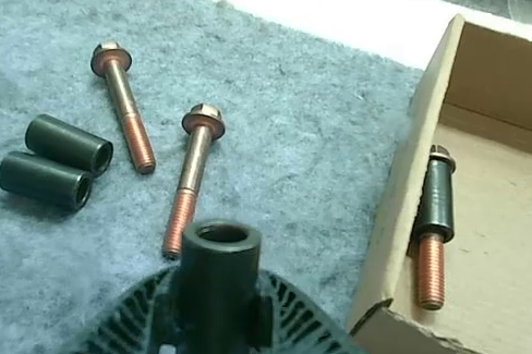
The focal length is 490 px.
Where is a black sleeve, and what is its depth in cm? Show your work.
Position in the image: (221, 253)
Edge pixels: (172, 298), (252, 306)
Size in pixels = √((252 − 172)² + (306 − 298)²) = 80 px
Real size ≈ 1.9 cm
Distance from the camera = focal length × real size ÷ size in pixels = 490 × 1.9 ÷ 80 = 11.6 cm
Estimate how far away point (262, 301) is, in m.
0.12
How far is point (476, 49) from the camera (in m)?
0.23
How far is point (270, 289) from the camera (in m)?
0.12
